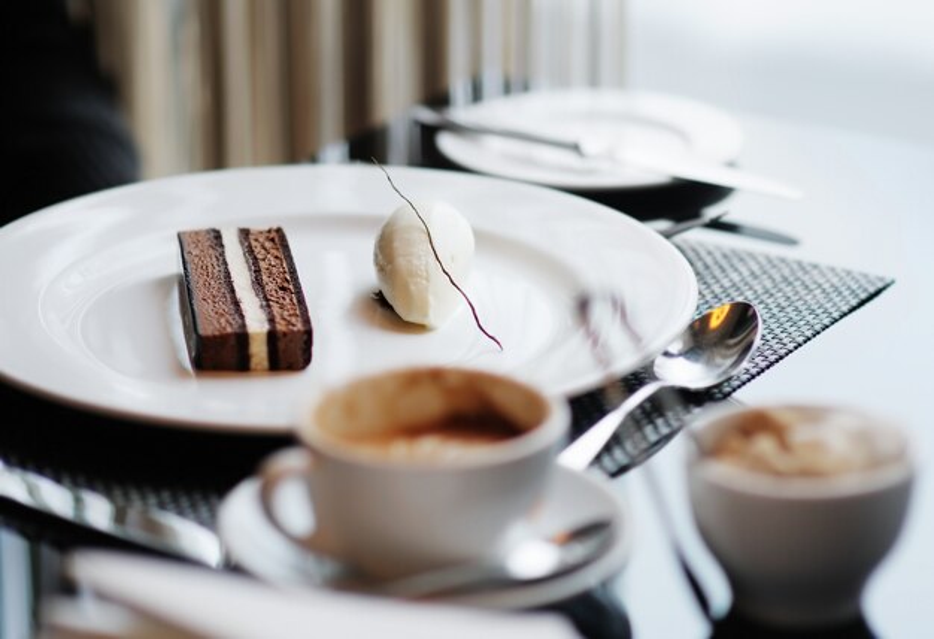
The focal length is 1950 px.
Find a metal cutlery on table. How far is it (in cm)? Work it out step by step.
Location: (622, 154)
Edges: (414, 112), (798, 193)
Apparent size = √((798 − 414)² + (193 − 112)²) = 392 px
Physical size ≈ 21.4 cm
Depth = focal length × physical size ÷ apparent size = 1950 × 21.4 ÷ 392 = 106.5 cm
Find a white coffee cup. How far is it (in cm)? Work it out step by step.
Location: (412, 472)
Edges: (263, 502), (567, 430)
Apparent size = √((567 − 263)² + (502 − 430)²) = 312 px
Physical size ≈ 10.5 cm
Depth = focal length × physical size ÷ apparent size = 1950 × 10.5 ÷ 312 = 65.6 cm
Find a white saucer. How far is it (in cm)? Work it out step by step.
Location: (546, 518)
Edges: (224, 542), (630, 539)
Apparent size = √((630 − 224)² + (542 − 539)²) = 406 px
Physical size ≈ 13.7 cm
Depth = focal length × physical size ÷ apparent size = 1950 × 13.7 ÷ 406 = 65.8 cm
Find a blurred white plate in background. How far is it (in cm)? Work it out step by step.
Location: (597, 124)
Edges: (436, 142), (740, 130)
Apparent size = √((740 − 436)² + (142 − 130)²) = 304 px
Physical size ≈ 18.8 cm
Depth = focal length × physical size ÷ apparent size = 1950 × 18.8 ÷ 304 = 120.6 cm
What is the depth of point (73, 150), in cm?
155.2
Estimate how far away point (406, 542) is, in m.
0.647
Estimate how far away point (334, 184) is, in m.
1.056
